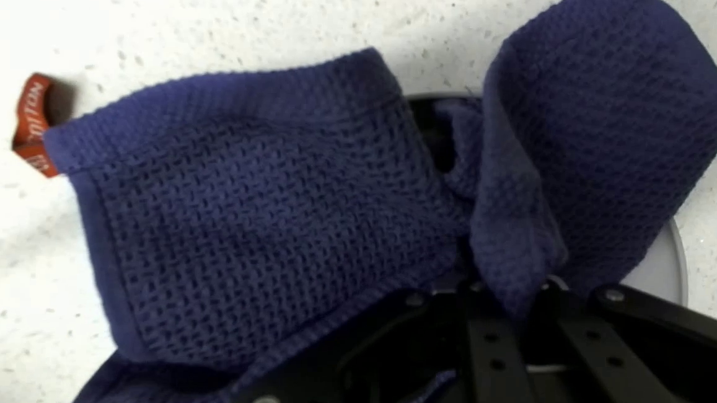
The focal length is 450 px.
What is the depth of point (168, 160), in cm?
13.4
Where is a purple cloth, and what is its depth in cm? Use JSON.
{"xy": [279, 229], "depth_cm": 14.0}
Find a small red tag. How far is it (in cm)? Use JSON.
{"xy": [33, 111], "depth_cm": 15.5}
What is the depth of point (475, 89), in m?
0.189
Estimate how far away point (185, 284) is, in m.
0.131
